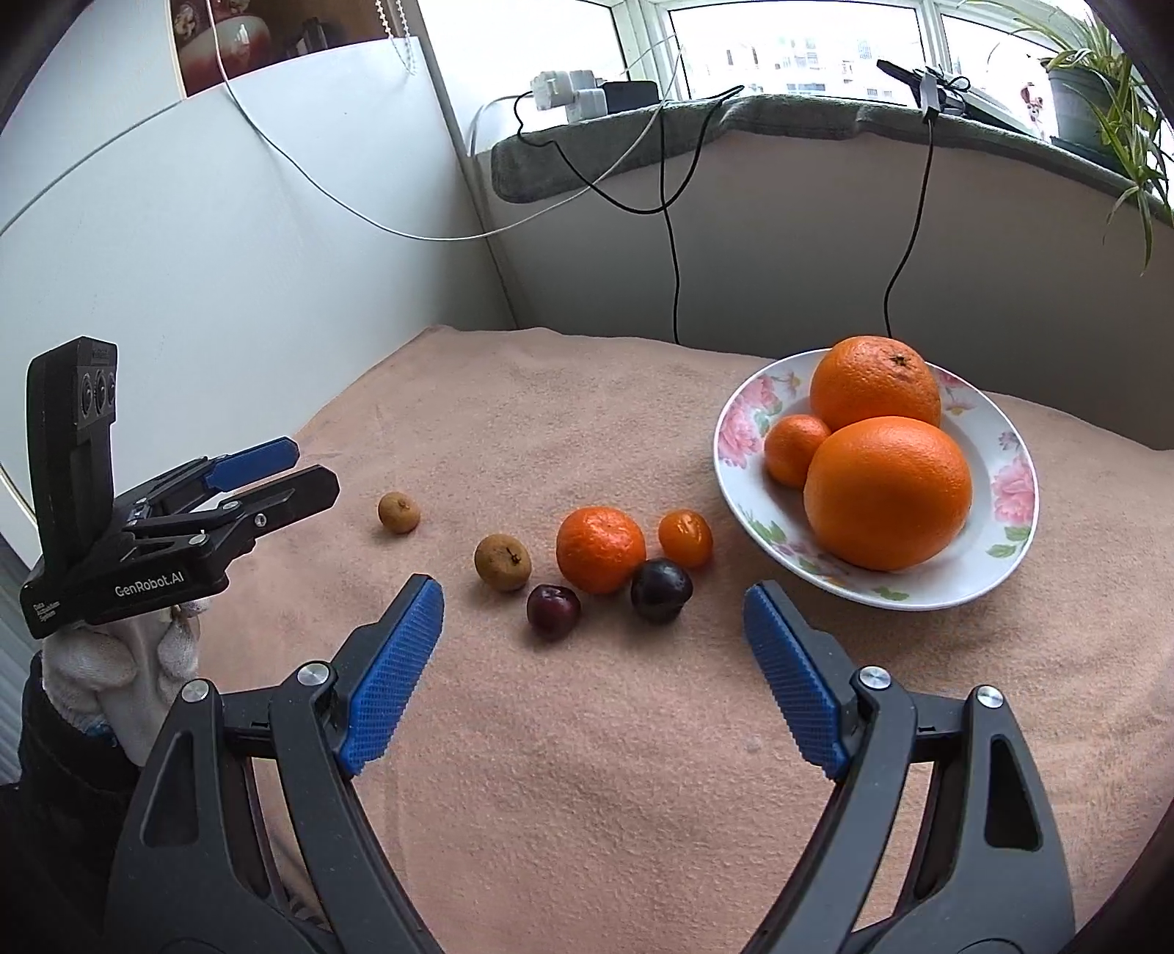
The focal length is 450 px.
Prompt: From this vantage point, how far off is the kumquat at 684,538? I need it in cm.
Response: 20 centimetres

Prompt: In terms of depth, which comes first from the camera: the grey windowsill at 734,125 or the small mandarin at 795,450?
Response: the small mandarin

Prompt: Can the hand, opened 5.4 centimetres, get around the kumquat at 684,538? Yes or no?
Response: yes

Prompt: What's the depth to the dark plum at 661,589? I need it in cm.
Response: 18 centimetres

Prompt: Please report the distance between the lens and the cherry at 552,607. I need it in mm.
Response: 187 millimetres

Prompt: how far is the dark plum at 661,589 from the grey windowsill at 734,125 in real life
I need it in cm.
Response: 38 centimetres

